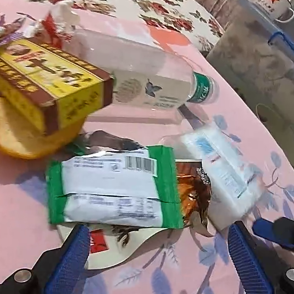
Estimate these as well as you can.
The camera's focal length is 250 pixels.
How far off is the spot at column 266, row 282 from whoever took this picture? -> 69 mm.
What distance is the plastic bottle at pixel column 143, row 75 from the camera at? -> 225 mm.
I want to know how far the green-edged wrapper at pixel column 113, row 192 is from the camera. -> 153 mm.
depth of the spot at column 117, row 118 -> 243 mm.
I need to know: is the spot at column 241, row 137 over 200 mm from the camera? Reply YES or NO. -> YES.
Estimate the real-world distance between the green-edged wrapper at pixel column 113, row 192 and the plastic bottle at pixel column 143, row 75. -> 122 mm.
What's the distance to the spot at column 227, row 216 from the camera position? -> 206 mm.
